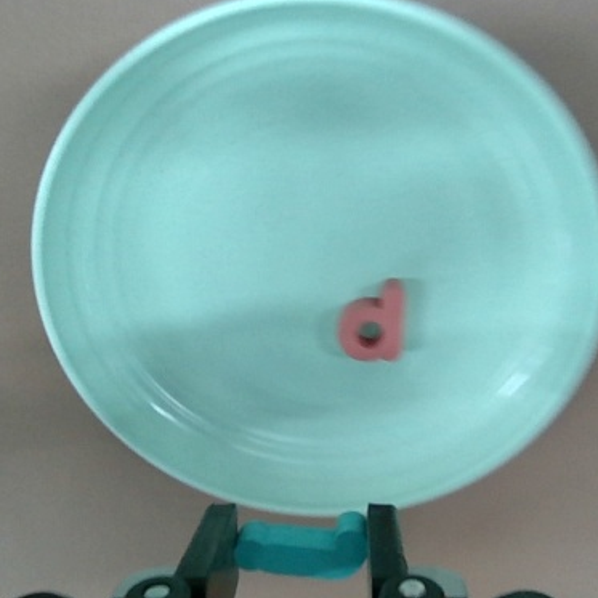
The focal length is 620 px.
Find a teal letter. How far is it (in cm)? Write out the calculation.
Position in the image: (295, 545)
Edges: (299, 527), (304, 578)
Apparent size = √((304 − 299)² + (578 − 527)²) = 51 px
Real size ≈ 1.2 cm
Depth = focal length × real size / apparent size = 620 × 1.2 / 51 = 14.6 cm
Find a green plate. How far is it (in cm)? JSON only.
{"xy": [141, 154], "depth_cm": 20.7}
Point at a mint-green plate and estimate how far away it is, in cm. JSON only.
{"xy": [175, 201], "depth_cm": 21.9}
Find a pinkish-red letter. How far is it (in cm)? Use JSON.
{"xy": [375, 321], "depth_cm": 23.8}
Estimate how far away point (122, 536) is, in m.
0.301
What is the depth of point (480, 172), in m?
0.214
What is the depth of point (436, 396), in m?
0.255
